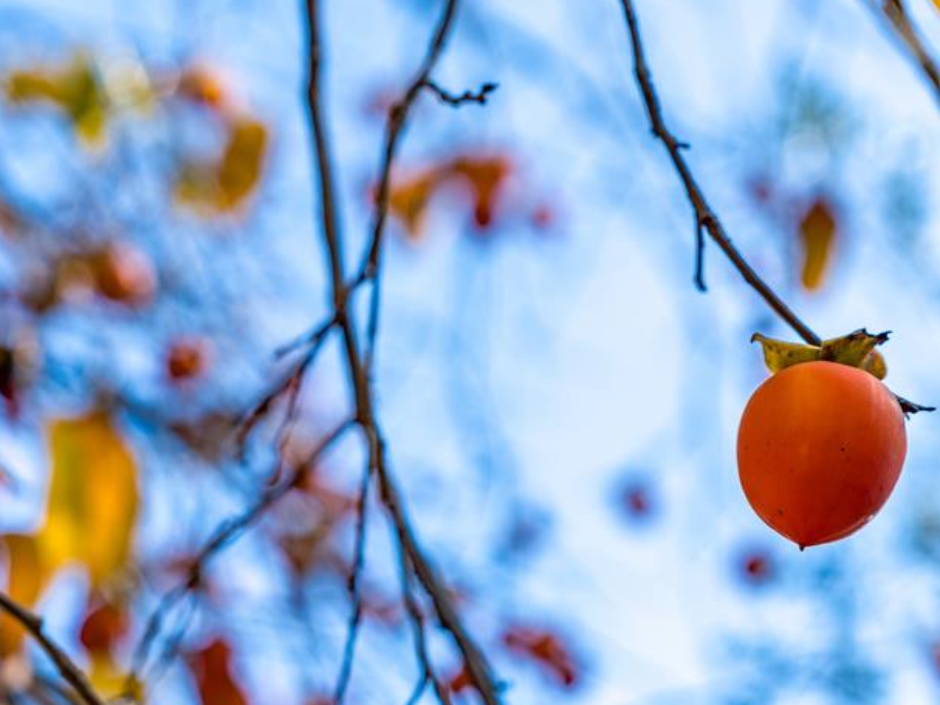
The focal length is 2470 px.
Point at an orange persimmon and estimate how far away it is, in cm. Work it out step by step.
Location: (819, 450)
Edges: (790, 539), (847, 366)
Span in pixels = sqrt((847 - 790)^2 + (539 - 366)^2) = 182 px
Real span ≈ 6.1 cm
Depth = focal length * real span / span in pixels = 2470 * 6.1 / 182 = 82.8 cm
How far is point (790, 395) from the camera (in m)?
0.819
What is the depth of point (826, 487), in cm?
80.9
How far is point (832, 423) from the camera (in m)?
0.811
